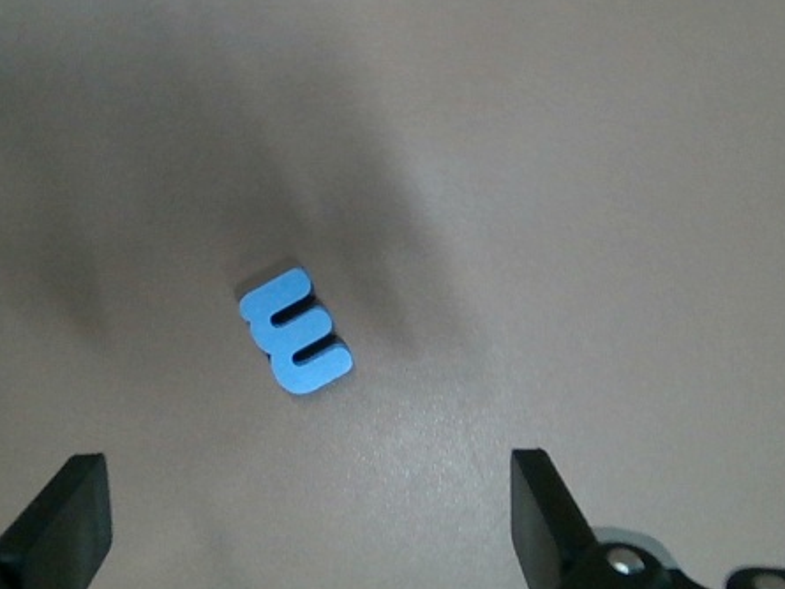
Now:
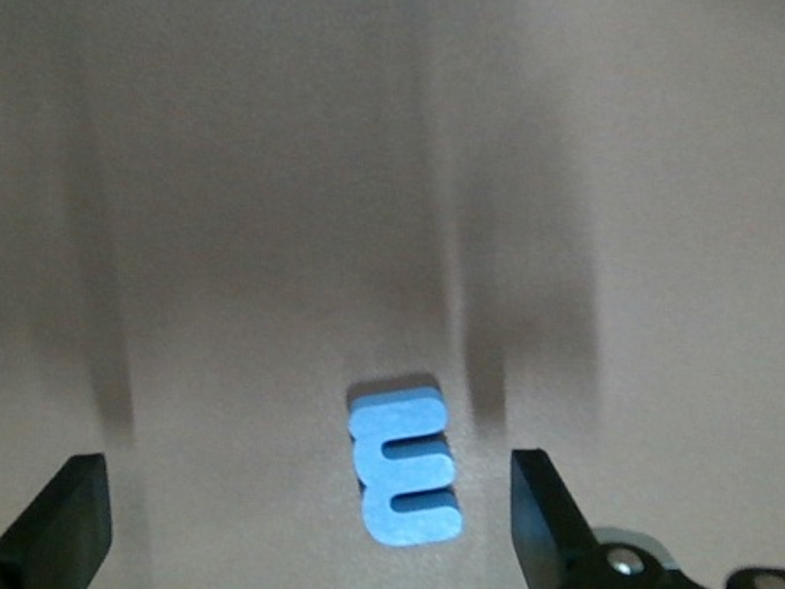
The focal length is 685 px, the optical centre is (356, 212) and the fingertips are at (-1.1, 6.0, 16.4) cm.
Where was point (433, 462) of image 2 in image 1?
[313, 318]
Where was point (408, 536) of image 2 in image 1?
[316, 382]
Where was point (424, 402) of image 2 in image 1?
[289, 275]
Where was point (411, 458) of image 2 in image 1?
[295, 321]
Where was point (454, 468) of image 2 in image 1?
[330, 316]
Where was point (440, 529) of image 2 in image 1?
[337, 367]
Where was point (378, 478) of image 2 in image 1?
[277, 345]
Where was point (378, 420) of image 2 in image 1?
[262, 302]
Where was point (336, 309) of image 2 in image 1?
[204, 232]
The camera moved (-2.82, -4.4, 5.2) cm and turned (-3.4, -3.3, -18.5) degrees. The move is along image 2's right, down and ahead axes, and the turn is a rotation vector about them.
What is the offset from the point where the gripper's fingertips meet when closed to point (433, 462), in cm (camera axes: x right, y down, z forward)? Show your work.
Match in image 1: (313, 318)
Lens distortion: small
Without the rotation = (313, 318) rotated by (3.4, 3.3, 18.5) degrees = (327, 265)
Shift in y = 265 - 462 = -197 px
Pixels from centre = 265 - 212 = 53 px
Depth = (focal length * move down - pixels from centre * move ahead) / shift = (685 * (-4.4) - 53 * 5.2) / (-197) = (-3014 - 275.6) / (-197) = -3289.6 / (-197) = 16.7 cm
Right of the camera = (x - centre x) * depth / focal length = (433 - 356) * 16.7 / 685 = 1.9 cm
Down from the camera = (y - centre y) * depth / focal length = (462 - 212) * 16.7 / 685 = 6.1 cm
From the fingertips = (right, down, depth) - fingertips = (1.9, 6.1, 16.7) - (-1.1, 6.0, 16.4) = (3.0, 0.1, 0.3) cm
Is that point where the fingertips would close? maybe
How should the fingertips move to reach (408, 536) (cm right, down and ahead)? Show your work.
Match in image 1: (316, 382)
Lens distortion: small
Without the rotation = (316, 382) rotated by (3.4, 3.3, 18.5) degrees = (311, 325)
Shift in y = 325 - 536 = -211 px
Pixels from centre = 325 - 212 = 113 px
Depth = (focal length * move down - pixels from centre * move ahead) / shift = (685 * (-4.4) - 113 * 5.2) / (-211) = (-3014 - 587.6) / (-211) = -3601.6 / (-211) = 17.1 cm
Right of the camera = (x - centre x) * depth / focal length = (408 - 356) * 17.1 / 685 = 1.3 cm
Down from the camera = (y - centre y) * depth / focal length = (536 - 212) * 17.1 / 685 = 8.1 cm
From the fingertips = (right, down, depth) - fingertips = (1.3, 8.1, 17.1) - (-1.1, 6.0, 16.4) = (2.4, 2.1, 0.7) cm
Is that point where the fingertips would close? no
